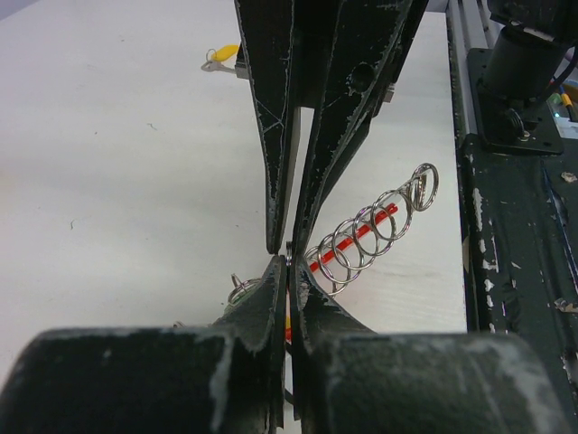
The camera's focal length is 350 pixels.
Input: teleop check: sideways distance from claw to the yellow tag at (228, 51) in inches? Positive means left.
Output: 3.3
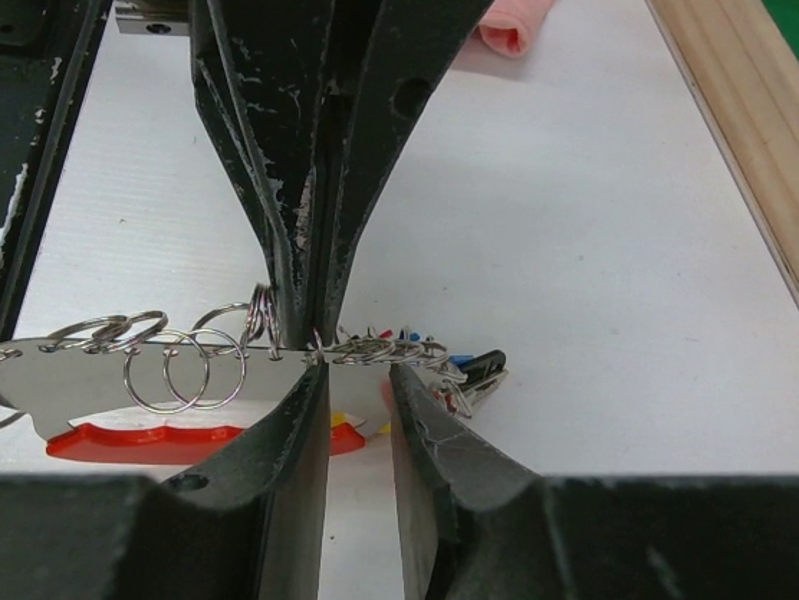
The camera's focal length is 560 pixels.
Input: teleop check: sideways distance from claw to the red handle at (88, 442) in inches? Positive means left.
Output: 3.2
